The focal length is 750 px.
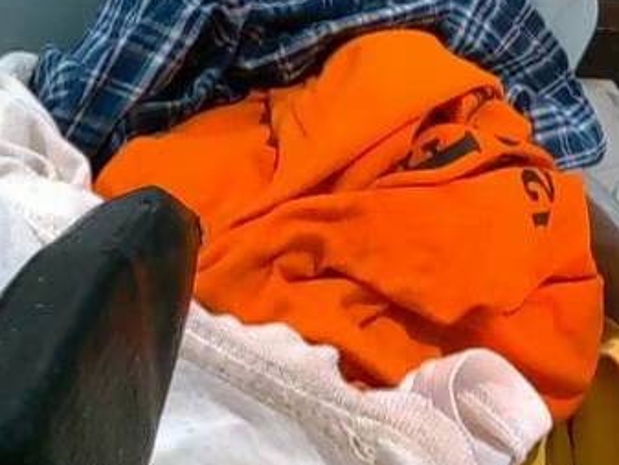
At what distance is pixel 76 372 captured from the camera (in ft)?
0.216

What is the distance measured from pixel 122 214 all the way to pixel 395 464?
0.104m

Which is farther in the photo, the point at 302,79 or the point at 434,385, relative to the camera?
the point at 302,79

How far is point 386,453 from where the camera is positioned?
170 millimetres

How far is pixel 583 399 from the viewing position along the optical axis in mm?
312

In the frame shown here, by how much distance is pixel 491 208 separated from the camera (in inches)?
9.40

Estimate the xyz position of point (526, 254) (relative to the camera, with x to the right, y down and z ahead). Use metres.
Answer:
(0.075, 0.008, 0.247)

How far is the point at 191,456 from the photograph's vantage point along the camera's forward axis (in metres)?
0.158

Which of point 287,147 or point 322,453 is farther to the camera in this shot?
point 287,147

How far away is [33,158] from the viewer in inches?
8.66

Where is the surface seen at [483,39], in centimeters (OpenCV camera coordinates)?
(8.2, -9.1, 33.7)

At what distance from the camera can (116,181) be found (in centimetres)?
22.7

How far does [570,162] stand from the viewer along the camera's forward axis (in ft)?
1.112

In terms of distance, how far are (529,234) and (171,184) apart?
0.392ft

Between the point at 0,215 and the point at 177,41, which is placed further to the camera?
the point at 177,41

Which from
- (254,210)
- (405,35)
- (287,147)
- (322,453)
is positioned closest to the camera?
(322,453)

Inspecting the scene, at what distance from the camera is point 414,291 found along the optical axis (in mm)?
220

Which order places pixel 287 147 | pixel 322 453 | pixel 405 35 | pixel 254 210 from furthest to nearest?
pixel 405 35 > pixel 287 147 > pixel 254 210 > pixel 322 453

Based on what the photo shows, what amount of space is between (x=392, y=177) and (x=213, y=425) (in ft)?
0.324

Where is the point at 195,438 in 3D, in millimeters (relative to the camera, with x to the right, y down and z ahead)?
(-24, 44, 161)

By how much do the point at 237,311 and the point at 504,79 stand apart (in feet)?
0.703

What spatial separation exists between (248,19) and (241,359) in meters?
0.151

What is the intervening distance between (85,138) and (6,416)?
8.20 inches
